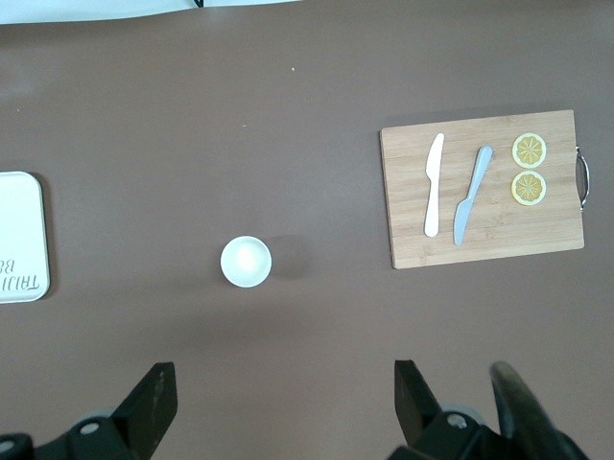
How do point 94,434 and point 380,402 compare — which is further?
point 380,402

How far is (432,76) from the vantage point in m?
0.629

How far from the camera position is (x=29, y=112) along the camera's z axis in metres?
0.623

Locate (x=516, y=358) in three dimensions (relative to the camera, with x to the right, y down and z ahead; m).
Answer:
(0.362, 0.223, 0.642)

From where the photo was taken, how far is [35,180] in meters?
0.621

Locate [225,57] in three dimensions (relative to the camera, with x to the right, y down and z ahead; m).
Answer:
(-0.141, -0.296, 0.625)

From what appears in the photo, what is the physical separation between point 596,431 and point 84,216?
0.963m

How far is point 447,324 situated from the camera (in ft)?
2.099

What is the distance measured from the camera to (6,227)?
0.625m

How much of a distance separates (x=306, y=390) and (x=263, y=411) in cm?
8.3

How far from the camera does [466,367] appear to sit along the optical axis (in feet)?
2.105

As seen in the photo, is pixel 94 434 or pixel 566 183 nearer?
pixel 94 434

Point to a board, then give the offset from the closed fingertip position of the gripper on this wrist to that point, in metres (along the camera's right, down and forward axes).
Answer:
[483, 201], offset (0.302, -0.110, 0.456)

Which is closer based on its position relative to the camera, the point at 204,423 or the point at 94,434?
the point at 94,434

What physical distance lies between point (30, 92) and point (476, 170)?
0.762m

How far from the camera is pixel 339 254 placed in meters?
0.636

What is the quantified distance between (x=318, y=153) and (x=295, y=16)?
0.236 m

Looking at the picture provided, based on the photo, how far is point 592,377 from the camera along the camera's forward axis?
2.114 feet
